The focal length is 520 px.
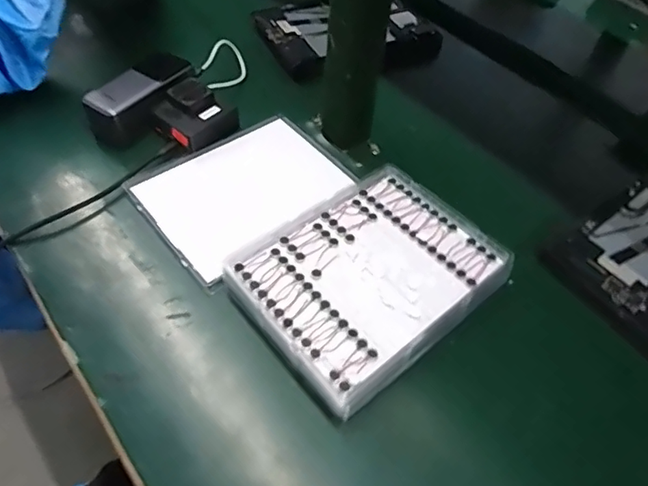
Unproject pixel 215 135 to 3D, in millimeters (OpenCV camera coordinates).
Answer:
(-126, -125, 608)

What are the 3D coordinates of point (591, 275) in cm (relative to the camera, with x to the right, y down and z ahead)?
(26.5, 3.3, 51.0)

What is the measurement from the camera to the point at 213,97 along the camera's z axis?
60.1 centimetres

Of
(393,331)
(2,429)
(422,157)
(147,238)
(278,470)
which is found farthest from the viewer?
(2,429)

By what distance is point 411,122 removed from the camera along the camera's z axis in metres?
0.719

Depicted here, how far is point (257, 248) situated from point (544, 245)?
299 millimetres

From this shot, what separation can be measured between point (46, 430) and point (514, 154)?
1.147 m

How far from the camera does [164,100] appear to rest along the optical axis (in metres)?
0.613

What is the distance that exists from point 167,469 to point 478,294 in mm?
293

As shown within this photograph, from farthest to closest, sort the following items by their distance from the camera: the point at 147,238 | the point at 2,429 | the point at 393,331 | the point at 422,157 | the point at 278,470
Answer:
the point at 2,429 > the point at 422,157 > the point at 147,238 > the point at 393,331 > the point at 278,470

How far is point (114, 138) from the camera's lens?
1.943 feet

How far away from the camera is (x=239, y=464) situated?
1.294ft

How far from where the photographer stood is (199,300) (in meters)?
0.481

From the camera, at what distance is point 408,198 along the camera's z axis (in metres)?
0.527

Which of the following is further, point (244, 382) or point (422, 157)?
point (422, 157)

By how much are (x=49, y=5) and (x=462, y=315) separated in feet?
1.853

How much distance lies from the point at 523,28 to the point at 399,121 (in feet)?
2.072

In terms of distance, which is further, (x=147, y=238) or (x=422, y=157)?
(x=422, y=157)

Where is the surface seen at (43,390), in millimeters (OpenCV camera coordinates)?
(-633, 334, 1187)

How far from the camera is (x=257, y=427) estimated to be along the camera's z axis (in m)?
0.412

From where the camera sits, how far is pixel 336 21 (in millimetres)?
496

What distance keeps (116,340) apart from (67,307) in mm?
57

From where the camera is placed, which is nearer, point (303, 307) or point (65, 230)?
point (303, 307)
